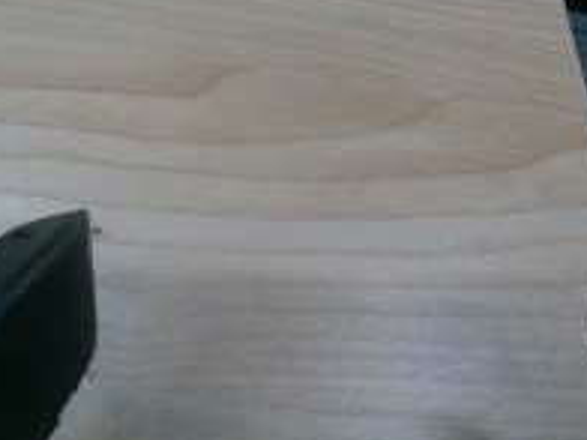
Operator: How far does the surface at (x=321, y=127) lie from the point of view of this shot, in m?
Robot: 0.160
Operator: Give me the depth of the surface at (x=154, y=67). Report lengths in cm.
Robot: 16.5
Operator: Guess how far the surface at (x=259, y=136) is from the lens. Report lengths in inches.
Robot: 6.1
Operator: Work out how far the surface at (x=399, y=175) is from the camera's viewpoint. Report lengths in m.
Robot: 0.154
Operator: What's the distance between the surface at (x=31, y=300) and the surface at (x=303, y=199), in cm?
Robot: 8.0
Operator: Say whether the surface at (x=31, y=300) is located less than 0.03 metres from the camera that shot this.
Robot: No.
